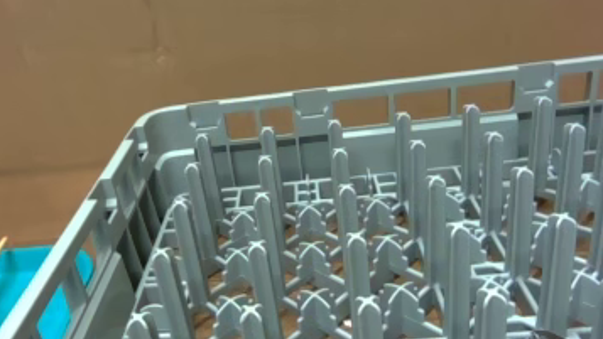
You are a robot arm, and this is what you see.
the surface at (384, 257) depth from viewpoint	15.4 inches
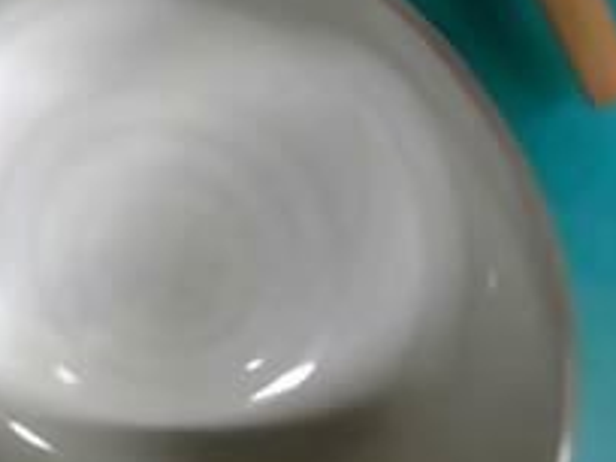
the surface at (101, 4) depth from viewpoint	5.4 inches
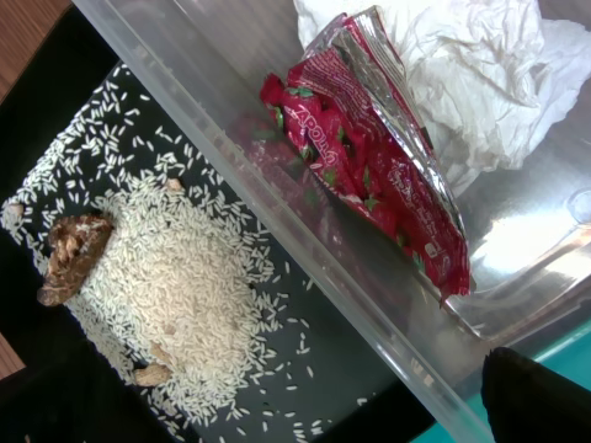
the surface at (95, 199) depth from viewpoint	10.1 inches
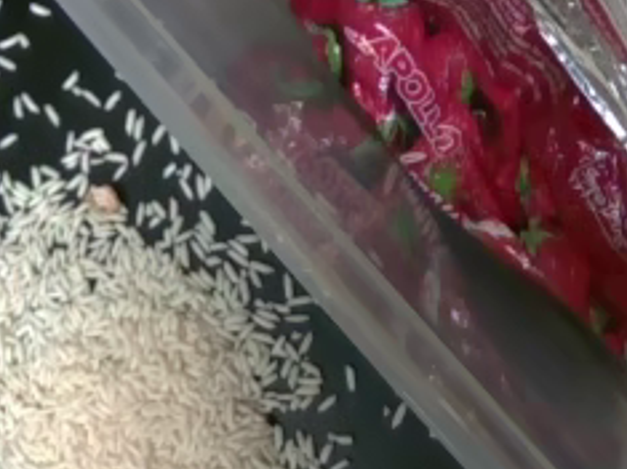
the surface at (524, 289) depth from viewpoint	7.3 inches
